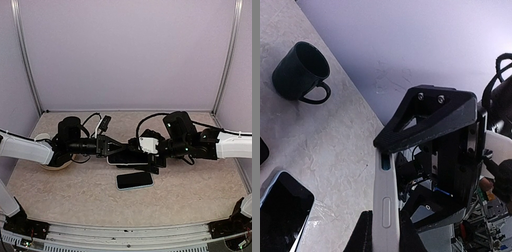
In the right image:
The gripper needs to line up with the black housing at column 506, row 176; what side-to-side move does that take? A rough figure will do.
Right 97 mm.
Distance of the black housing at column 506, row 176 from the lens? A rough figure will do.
Roughly 119 mm.
